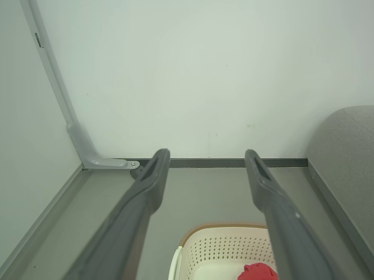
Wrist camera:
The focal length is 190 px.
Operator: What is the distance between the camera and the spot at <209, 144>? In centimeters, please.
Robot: Roughly 78.0cm from the viewpoint.
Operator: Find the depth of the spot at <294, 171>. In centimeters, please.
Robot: Estimated at 80.5cm.
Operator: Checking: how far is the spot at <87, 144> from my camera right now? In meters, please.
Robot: Looks like 0.767m.
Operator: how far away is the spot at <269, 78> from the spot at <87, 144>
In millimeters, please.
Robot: Estimated: 713mm.
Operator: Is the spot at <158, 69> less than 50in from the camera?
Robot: Yes
